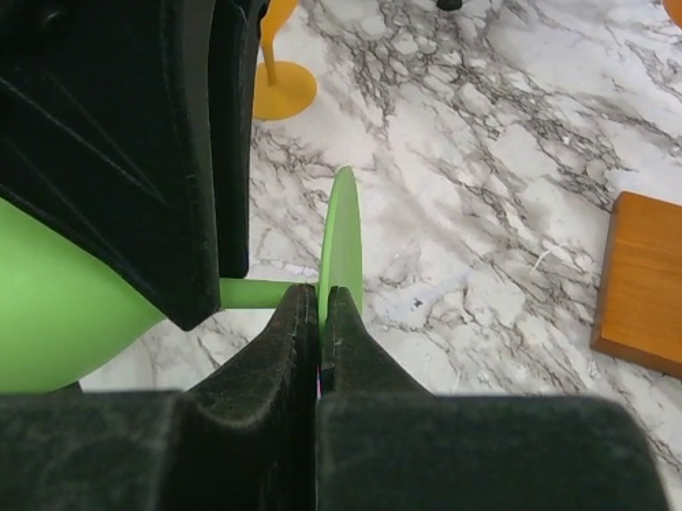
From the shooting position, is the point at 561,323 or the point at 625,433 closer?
the point at 625,433

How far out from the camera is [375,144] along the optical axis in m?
0.431

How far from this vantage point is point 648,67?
471mm

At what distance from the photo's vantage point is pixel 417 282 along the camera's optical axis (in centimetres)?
36.5

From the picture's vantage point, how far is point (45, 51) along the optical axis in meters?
0.110

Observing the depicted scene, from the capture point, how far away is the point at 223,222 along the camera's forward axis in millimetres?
156

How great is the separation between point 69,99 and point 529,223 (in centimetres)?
33.6

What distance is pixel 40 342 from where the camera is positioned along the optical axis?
14.9 centimetres

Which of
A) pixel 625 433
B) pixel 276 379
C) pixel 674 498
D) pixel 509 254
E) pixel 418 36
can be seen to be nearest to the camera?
pixel 625 433

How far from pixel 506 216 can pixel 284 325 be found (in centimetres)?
31.2

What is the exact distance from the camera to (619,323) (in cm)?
32.3

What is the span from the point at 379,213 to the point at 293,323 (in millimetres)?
289

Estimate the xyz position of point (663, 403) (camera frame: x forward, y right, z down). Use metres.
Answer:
(0.318, 0.192, 0.088)

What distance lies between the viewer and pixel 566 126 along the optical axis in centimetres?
43.5

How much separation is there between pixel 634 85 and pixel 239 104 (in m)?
0.439

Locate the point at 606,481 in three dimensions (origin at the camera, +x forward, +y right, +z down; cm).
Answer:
(3.0, 1.5, 1.2)

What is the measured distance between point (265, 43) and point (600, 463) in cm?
43.2

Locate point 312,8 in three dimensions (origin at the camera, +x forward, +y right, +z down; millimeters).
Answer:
(528, -29, -249)

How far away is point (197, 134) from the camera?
120mm

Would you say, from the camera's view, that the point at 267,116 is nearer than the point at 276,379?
No

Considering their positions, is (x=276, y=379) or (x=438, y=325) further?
(x=438, y=325)

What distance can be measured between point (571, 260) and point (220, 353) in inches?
9.62

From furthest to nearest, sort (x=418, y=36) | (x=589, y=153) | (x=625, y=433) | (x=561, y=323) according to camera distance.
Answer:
(x=418, y=36), (x=589, y=153), (x=561, y=323), (x=625, y=433)
